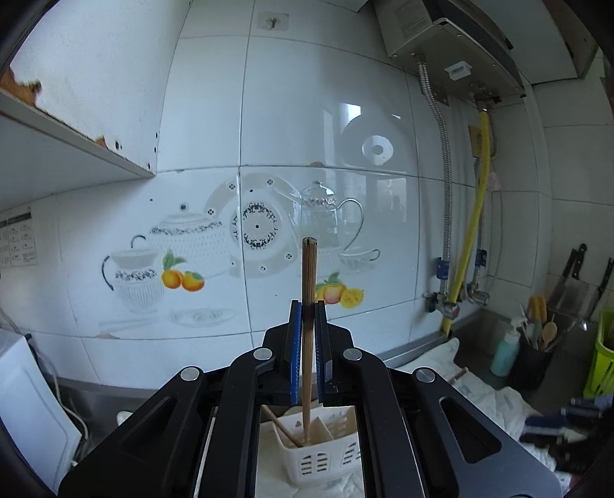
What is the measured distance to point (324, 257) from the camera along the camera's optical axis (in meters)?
0.37

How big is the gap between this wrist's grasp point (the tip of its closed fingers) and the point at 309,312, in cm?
1.3

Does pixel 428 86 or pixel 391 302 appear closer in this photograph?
pixel 428 86

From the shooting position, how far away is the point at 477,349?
1.777ft

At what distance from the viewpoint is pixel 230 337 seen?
337 millimetres

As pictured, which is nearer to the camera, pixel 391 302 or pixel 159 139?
pixel 159 139

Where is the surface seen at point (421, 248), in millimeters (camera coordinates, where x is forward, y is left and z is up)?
(441, -227, -2)

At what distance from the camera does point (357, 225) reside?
38.3 centimetres

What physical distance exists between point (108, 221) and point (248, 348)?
29.7 centimetres

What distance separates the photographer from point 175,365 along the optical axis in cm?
31.1

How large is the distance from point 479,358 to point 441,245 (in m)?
0.39

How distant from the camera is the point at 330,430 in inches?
10.82

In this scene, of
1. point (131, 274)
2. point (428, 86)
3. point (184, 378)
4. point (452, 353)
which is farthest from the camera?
point (452, 353)

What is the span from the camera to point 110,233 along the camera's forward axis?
0.25 m

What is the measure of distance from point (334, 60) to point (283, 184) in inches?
10.27

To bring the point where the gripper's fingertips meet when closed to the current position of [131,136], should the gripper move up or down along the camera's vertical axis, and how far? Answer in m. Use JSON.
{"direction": "up", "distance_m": 0.149}

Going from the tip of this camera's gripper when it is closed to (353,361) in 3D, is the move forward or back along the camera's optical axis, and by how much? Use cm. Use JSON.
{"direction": "back", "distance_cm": 5.8}

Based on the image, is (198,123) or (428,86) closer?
(198,123)

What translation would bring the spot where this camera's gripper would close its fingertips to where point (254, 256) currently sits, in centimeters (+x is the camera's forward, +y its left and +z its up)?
(20.4, 7.8, 2.2)

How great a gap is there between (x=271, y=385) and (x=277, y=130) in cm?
33.4

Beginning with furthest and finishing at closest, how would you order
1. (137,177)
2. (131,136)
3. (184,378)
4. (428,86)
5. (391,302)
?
(391,302) → (428,86) → (137,177) → (131,136) → (184,378)

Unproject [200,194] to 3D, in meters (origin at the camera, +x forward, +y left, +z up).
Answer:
(0.296, 0.149, 0.074)

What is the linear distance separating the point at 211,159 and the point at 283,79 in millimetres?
174

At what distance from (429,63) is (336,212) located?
0.36 m

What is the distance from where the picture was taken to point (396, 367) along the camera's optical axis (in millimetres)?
431

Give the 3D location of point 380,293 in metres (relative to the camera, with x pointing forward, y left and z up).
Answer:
(0.419, -0.131, -0.084)

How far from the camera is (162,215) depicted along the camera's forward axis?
28.1 cm
